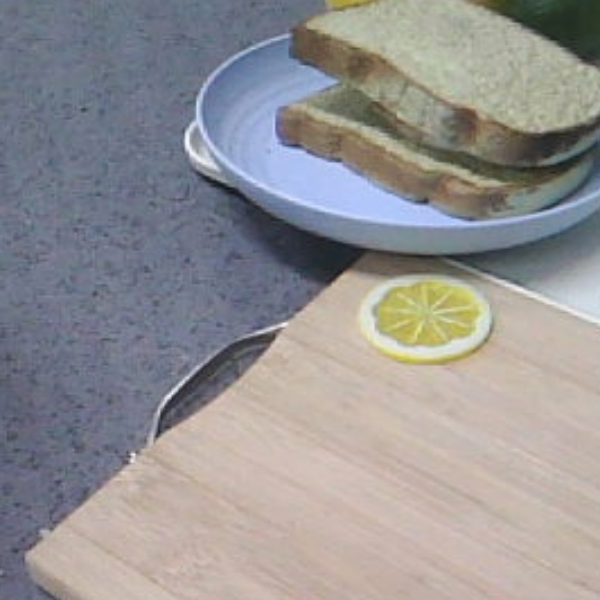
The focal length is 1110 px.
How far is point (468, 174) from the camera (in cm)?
52.8
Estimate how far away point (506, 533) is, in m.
0.410
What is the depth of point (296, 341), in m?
0.486
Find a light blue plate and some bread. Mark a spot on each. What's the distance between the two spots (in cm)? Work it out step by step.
Light blue plate: pixel (321, 197), depth ≈ 56.0 cm
Bread: pixel (465, 80), depth ≈ 52.9 cm
Gap in the image plane ≈ 8.3 cm
Depth gap = 56.0 − 52.9 = 3.1 cm
Straight-line distance = √(gap in the image plane² + depth gap²) = √(8.3² + 3.1²) = 8.9 cm
